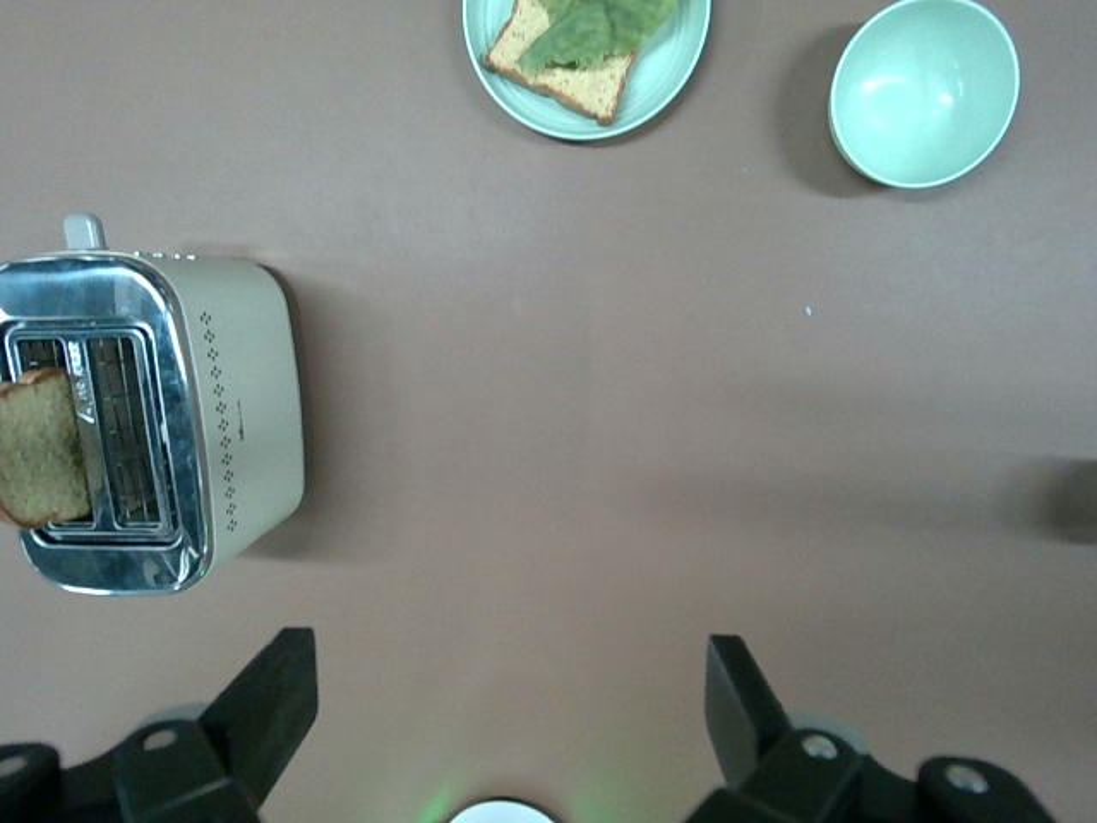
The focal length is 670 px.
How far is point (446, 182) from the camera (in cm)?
58.5
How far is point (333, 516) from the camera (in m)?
0.657
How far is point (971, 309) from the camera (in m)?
0.568
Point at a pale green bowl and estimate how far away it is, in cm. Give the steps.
Location: (928, 78)
Edges: (832, 94), (1017, 94)
Size in the image = 1017 - 832 = 185 px
Real size: about 13.2 cm
Distance = focal length * real size / size in the image = 670 * 13.2 / 185 = 47.8 cm
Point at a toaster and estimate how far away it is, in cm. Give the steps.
Location: (173, 343)
Edges: (139, 252), (167, 592)
Size in the image = sqrt((167 - 139)^2 + (592 - 252)^2) = 341 px
Real size: about 24.7 cm
Distance = focal length * real size / size in the image = 670 * 24.7 / 341 = 48.5 cm
